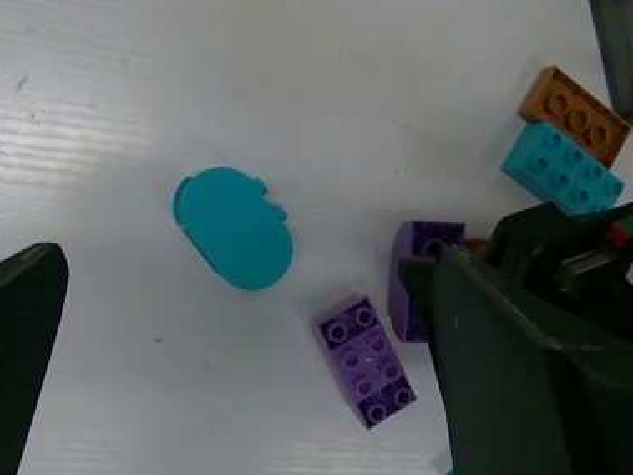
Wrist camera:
If you measured the purple brick at pixel x=353, y=340 with a tape, what would you get along its longest side? Tell me briefly. Answer: 6.1 centimetres.
Edge to edge, how wide is the purple brick at pixel x=353, y=340? Tell me briefly. Answer: Approximately 3.3 centimetres.
Could you tell me whether the teal oval lego would fit into a gap 6 centimetres wide? Write 1 for yes and 0 for no. Answer: 1
Quick one: depth of the purple brick at pixel x=353, y=340? Answer in a sentence. Answer: I'd say 33.3 centimetres.
